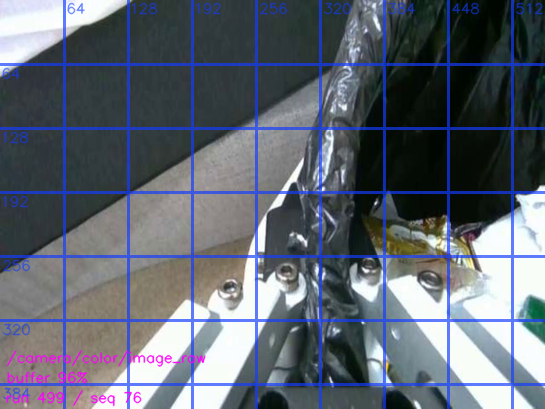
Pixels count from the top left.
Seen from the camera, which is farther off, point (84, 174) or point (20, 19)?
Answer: point (84, 174)
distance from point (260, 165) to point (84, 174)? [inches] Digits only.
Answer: 7
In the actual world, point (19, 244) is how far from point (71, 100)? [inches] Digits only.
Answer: 6
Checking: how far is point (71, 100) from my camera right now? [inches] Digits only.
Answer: 8
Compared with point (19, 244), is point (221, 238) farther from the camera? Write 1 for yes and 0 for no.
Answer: 1
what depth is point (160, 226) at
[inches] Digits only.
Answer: 14
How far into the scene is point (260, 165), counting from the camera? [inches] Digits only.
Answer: 12
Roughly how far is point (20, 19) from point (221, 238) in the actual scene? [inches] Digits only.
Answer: 10
